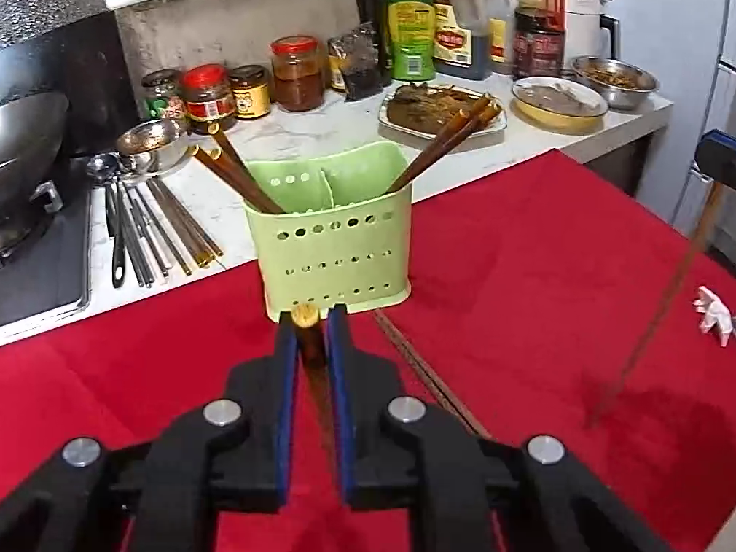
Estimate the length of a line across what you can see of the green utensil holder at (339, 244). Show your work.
Real span: about 13.2 cm
Edge pixels: (254, 244), (409, 220)
Span in the image = sqrt((409 - 254)^2 + (244 - 220)^2) = 157 px
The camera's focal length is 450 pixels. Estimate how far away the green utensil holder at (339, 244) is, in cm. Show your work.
Depth = focal length * real span / span in the image = 450 * 13.2 / 157 = 37.8 cm
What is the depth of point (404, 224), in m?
0.376
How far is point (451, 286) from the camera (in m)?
0.434
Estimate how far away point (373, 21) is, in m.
0.813
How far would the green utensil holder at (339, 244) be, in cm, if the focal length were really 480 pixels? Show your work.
Depth = focal length * real span / span in the image = 480 * 13.2 / 157 = 40.4 cm
